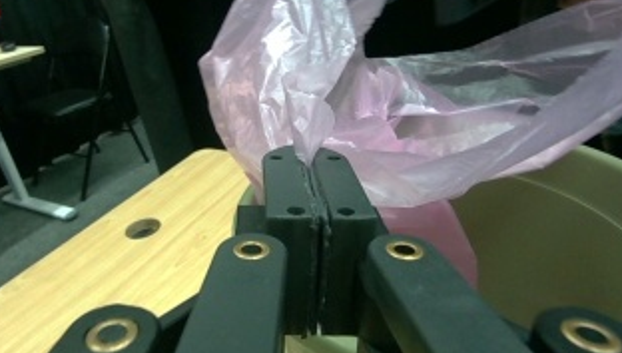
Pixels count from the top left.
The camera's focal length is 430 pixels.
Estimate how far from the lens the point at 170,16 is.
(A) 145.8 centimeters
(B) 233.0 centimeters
(A)
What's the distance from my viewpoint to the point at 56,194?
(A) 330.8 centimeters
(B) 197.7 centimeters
(B)
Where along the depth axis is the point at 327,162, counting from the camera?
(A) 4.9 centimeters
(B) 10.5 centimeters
(B)
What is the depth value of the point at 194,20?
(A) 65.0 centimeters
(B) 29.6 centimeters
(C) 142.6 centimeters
(C)
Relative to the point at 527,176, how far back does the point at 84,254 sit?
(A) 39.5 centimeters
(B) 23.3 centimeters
(B)
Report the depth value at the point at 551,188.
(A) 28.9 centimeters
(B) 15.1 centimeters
(A)
